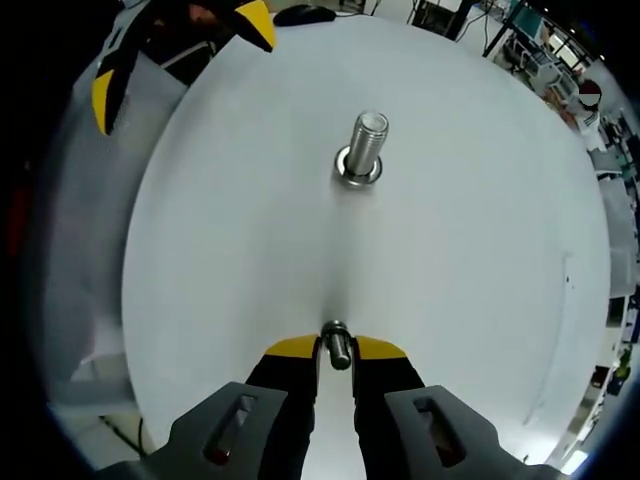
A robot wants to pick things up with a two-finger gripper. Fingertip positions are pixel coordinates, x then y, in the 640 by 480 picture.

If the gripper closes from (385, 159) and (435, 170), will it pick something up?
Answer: No

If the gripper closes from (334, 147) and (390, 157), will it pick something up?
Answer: Yes

